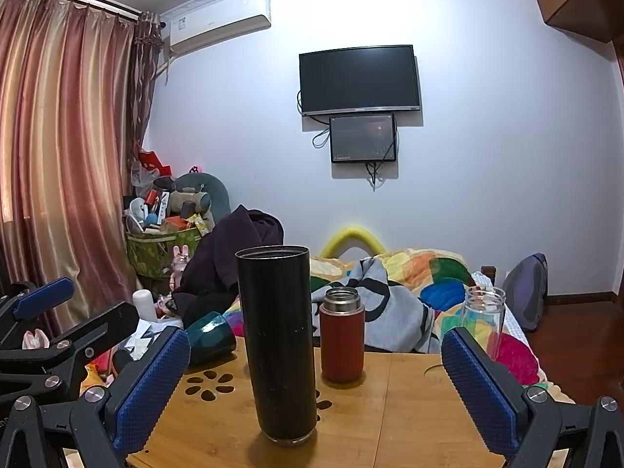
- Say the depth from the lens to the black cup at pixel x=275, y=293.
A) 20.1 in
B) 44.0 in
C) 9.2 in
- C)
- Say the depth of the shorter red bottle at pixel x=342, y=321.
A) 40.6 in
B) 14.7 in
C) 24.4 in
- B)
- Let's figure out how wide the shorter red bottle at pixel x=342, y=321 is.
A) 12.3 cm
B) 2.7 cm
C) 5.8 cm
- C)
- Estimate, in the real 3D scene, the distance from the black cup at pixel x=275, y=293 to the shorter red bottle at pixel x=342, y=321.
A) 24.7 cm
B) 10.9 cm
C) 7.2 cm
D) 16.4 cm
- D)
